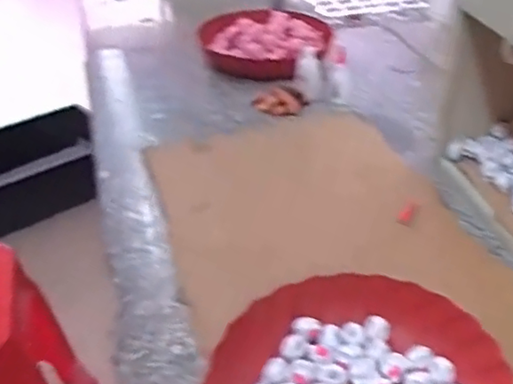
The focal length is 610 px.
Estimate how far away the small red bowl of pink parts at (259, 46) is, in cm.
110.1
